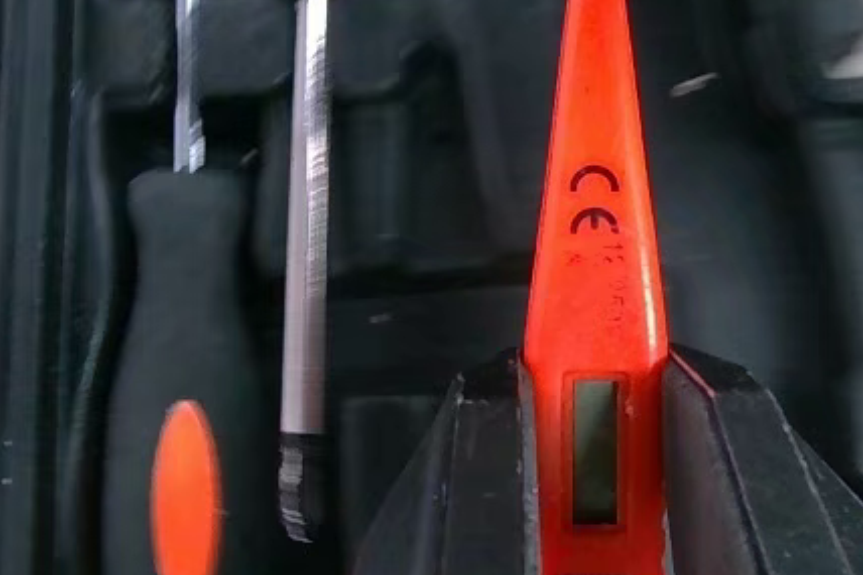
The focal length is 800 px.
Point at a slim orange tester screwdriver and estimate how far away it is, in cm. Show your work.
Pixel: (593, 333)
Edges: (527, 321), (666, 321)
Size in pixels = 666 - 527 = 139 px
Physical size ≈ 1.6 cm
Distance from the camera = focal length · physical size / size in pixels = 800 · 1.6 / 139 = 9.2 cm
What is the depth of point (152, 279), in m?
0.124
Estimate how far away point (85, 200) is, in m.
0.128
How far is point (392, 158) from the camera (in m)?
0.134
